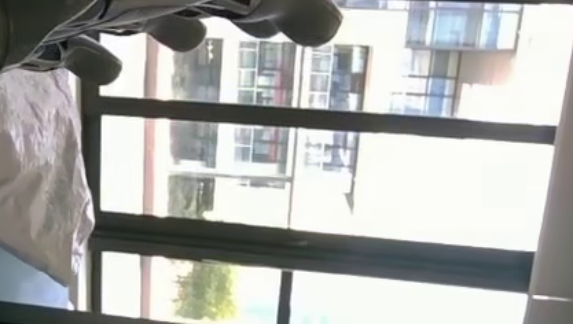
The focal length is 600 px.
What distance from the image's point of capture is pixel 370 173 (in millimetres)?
2084

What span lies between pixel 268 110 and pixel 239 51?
8.93 inches

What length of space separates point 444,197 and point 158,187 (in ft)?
3.218

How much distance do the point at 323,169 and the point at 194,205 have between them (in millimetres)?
476

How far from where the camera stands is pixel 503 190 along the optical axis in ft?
6.724

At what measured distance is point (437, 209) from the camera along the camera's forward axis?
2.079 metres

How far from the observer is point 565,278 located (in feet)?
6.161

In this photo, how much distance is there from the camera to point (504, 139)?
2005 millimetres

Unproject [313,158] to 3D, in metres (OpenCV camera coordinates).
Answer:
(0.084, -0.010, 2.093)

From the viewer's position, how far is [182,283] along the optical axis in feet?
7.069

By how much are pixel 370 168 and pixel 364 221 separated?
18.6 cm

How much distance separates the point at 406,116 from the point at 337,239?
1.540ft

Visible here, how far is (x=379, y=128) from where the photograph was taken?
2.035 metres

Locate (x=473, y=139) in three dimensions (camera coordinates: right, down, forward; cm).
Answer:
(58.4, -6.9, 203.7)

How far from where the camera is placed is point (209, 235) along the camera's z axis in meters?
2.108

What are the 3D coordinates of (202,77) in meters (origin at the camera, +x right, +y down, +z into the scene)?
(-0.298, -0.294, 2.074)

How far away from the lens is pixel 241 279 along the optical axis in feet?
6.998

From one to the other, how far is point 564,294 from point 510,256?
20.5cm
